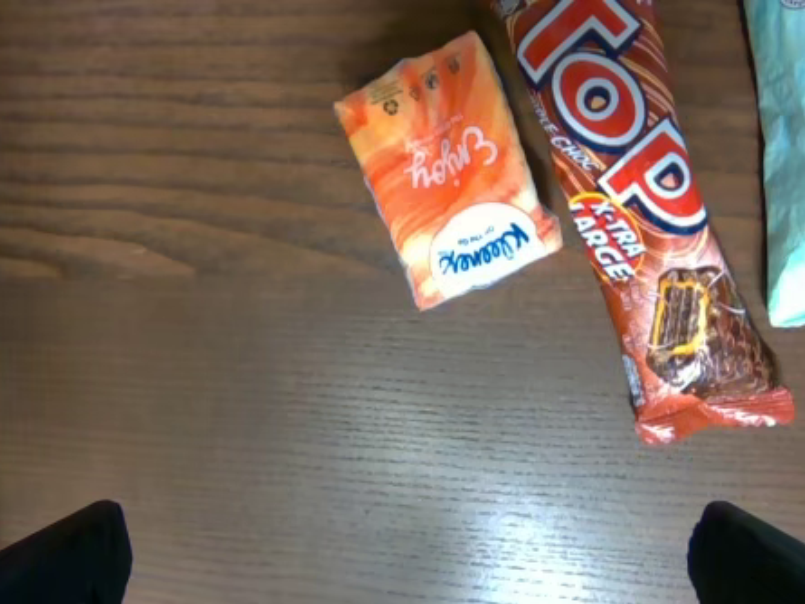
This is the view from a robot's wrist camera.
Compute the lateral displacement of the orange packet at pixel [429, 127] from the center of the fingertips. -> Right: 0.007 meters
What is the depth gap between the gripper fingertips and the orange packet at pixel [429, 127], along the approach direction only? -> Approximately 0.120 meters
